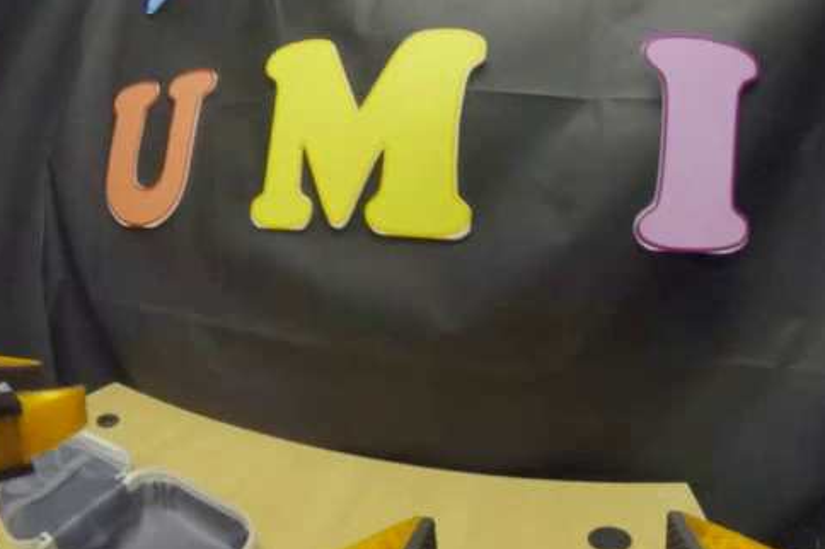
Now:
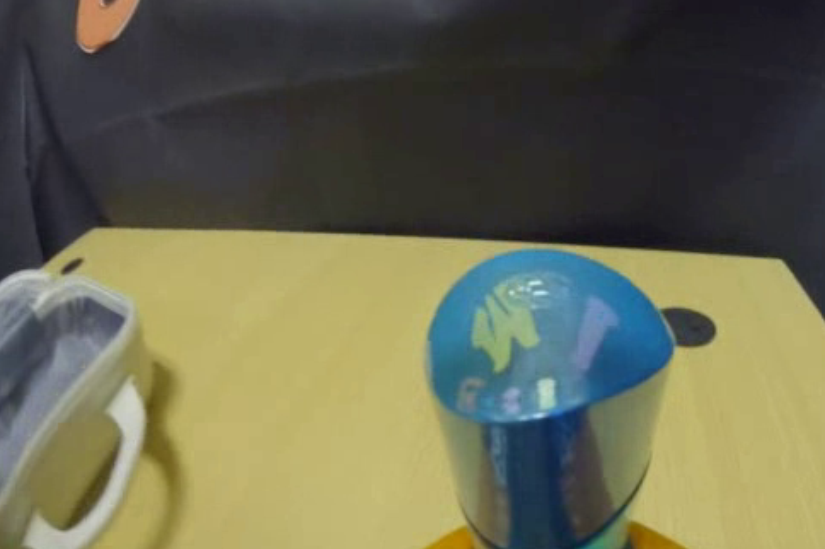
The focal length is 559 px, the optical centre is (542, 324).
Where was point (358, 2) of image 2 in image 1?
[379, 292]
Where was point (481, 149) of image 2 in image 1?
[467, 420]
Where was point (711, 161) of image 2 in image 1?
[643, 434]
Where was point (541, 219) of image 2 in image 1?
[509, 473]
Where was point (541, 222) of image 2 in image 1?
[509, 476]
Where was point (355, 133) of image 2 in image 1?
[367, 395]
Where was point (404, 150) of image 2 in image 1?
[406, 414]
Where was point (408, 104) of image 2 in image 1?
[412, 380]
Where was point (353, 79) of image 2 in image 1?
[369, 353]
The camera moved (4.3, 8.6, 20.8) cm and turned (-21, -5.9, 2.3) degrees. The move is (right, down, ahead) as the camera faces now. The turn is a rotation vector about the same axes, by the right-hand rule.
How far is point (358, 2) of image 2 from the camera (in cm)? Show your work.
In image 1: (379, 292)
Lens distortion: too large to triangulate
Estimated depth: about 48.8 cm
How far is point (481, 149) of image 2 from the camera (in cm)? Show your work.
In image 1: (467, 420)
Lens distortion: too large to triangulate
Estimated depth: about 59.5 cm
